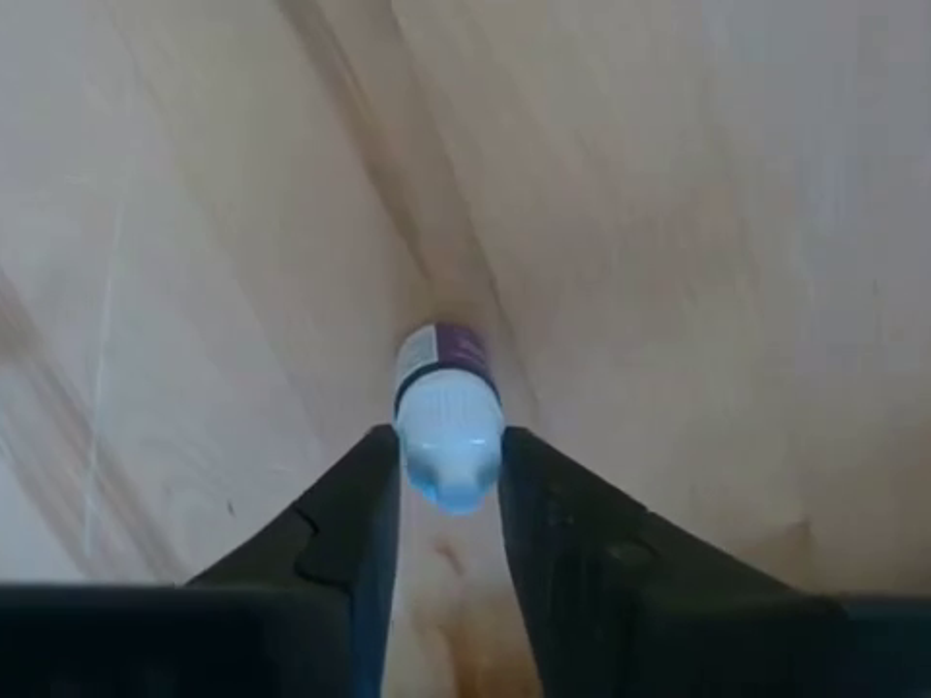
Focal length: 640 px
How far up or down in the gripper frame must the TCP shift to be aligned with the purple bottle near <447, 404>? (in inches) Use signs: + is down. -> -0.5
